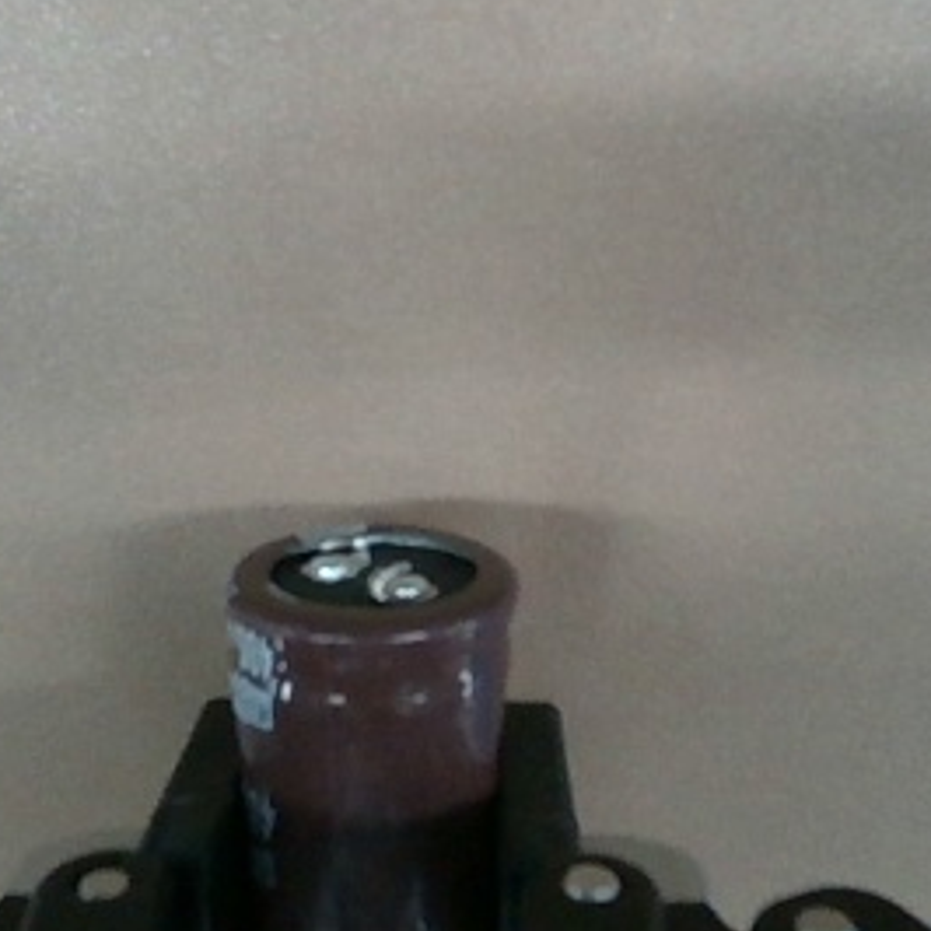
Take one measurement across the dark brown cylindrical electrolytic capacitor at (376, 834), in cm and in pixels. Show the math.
Real size ≈ 2.3 cm
Opposite edges: (253, 834), (491, 834)
Size in pixels = 491 - 253 = 238 px
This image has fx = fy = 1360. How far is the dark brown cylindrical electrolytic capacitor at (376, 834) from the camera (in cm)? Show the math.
Distance = focal length * real size / size in pixels = 1360 * 2.3 / 238 = 13.1 cm
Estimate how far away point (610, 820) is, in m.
0.175
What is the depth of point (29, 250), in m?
0.165
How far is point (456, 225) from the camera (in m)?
0.162
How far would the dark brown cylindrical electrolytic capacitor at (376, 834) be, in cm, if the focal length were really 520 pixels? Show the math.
Distance = focal length * real size / size in pixels = 520 * 2.3 / 238 = 5.0 cm
